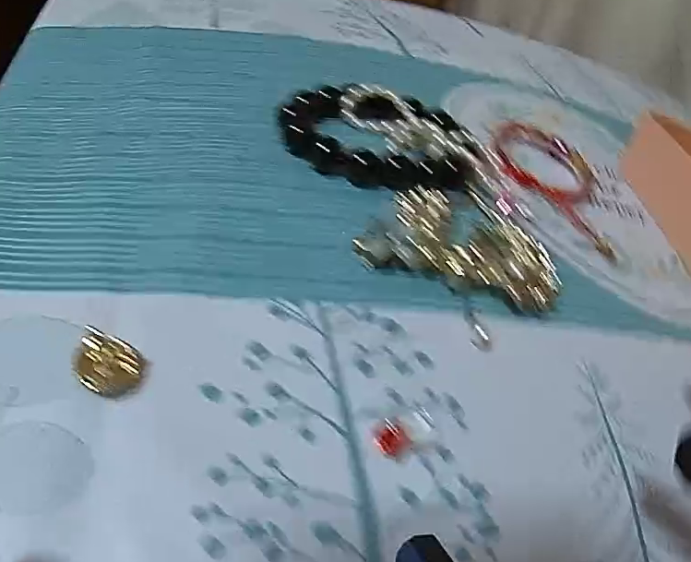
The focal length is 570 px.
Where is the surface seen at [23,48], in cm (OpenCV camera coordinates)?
(-17.6, -14.9, 27.9)

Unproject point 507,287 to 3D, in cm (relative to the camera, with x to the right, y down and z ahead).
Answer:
(6.2, 0.0, 21.2)

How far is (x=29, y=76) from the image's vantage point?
255mm

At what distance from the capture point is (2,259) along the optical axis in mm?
167

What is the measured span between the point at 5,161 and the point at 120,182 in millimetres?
54

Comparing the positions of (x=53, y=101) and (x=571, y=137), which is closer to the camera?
(x=53, y=101)

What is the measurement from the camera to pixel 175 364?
0.156m

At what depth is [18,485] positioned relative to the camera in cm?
11.8

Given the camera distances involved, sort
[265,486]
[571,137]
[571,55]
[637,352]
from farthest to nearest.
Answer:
[571,55] → [571,137] → [637,352] → [265,486]

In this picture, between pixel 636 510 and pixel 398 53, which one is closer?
pixel 636 510

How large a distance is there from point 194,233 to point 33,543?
0.119 meters

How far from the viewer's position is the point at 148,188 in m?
0.207

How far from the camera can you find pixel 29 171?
7.94 inches

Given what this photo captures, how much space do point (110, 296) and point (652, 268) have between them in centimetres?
26.4

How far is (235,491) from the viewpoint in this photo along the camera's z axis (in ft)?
0.441

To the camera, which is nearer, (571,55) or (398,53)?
(398,53)

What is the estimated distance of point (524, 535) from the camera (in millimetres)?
149

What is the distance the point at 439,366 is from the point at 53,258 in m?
0.133

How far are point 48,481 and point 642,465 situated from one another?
196 millimetres

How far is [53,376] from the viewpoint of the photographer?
0.142 metres

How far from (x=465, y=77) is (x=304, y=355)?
10.97 inches

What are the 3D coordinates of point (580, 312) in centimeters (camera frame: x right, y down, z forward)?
(10.0, 0.9, 22.6)

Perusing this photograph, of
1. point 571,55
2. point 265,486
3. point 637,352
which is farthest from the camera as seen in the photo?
point 571,55
